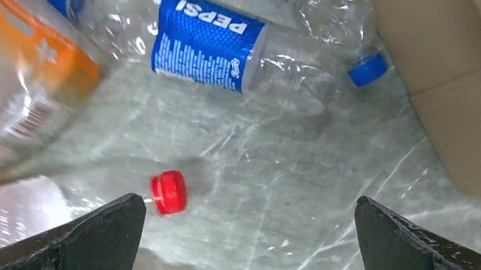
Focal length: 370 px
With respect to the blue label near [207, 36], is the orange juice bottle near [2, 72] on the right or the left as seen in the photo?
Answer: left
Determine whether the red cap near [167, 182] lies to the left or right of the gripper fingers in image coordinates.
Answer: left
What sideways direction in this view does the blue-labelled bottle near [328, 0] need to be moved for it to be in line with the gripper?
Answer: left
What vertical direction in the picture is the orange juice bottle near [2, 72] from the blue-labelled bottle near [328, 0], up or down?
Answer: down
